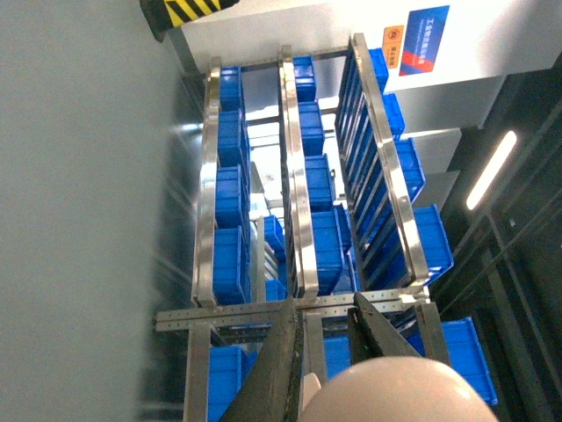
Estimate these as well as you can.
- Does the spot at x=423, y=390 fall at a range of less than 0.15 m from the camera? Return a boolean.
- true
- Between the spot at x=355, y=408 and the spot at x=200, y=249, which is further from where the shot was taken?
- the spot at x=200, y=249
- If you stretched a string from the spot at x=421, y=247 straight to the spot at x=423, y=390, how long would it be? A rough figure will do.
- ~1.8 m
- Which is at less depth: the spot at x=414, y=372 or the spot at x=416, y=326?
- the spot at x=414, y=372
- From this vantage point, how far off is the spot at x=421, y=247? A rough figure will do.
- ~1.8 m
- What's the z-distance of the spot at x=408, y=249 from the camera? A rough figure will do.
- ~1.8 m
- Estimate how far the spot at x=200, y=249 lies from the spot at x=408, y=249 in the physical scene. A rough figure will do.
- ~1.1 m
